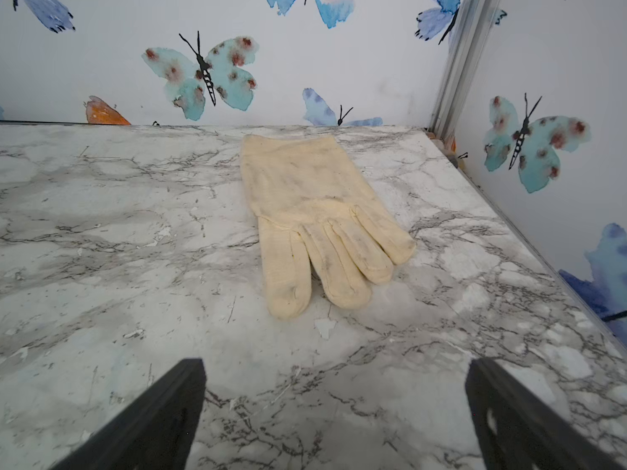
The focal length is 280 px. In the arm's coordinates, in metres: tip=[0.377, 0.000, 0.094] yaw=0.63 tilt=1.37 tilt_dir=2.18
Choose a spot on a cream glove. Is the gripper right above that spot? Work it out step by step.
Cream glove: at (325, 219)
Going straight down, the gripper lands at: (317, 456)
Offset right in the picture ~ 0.000 m
Offset up in the picture ~ 0.162 m
Picture right, in the arm's axes = (cos(yaw), sin(yaw)) = (cos(0.63), sin(0.63)) = (0.808, 0.589)
Picture up, in the arm's axes = (-sin(yaw), cos(yaw)) = (-0.589, 0.808)
Move = offset right * picture right + offset up * picture up = 0.000 * (0.808, 0.589) + 0.162 * (-0.589, 0.808) = (-0.095, 0.131) m
New position = tip + move = (0.377, 0.000) + (-0.095, 0.131) = (0.282, 0.131) m
Length of the move = sqrt((-0.095)**2 + 0.131**2) = 0.162 m
Lined up (within 0.02 m)? 0.162 >= 0.02, so no
